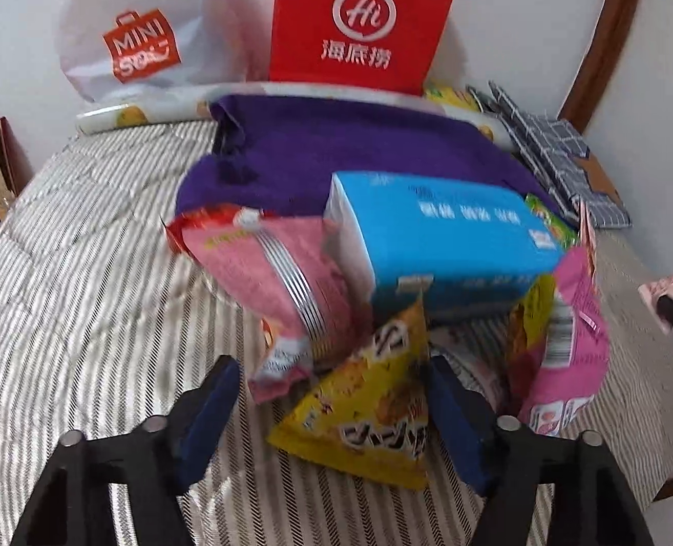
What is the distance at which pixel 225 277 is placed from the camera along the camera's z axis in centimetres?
13.6

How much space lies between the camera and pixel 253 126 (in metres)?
0.31

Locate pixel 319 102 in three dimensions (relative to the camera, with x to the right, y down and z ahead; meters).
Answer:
(-0.019, -0.203, 0.336)

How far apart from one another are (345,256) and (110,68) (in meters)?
0.38

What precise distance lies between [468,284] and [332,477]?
0.11 metres

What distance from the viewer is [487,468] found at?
0.06 metres

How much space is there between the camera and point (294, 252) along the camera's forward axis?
0.437 feet

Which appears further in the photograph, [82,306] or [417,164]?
[417,164]

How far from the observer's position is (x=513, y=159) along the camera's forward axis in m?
0.32

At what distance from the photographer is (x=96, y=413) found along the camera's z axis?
0.11m

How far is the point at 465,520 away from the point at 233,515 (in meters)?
0.11

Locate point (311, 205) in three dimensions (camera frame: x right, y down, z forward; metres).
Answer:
(-0.016, -0.044, 0.201)

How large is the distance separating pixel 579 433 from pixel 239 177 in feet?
1.04

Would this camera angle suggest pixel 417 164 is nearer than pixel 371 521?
No

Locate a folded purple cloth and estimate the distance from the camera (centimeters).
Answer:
(338,144), 31.9 centimeters

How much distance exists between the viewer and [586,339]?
116mm

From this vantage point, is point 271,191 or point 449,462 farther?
point 271,191

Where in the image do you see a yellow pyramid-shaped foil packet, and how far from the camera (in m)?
[369, 410], 0.107 m

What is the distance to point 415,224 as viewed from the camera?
0.15 meters
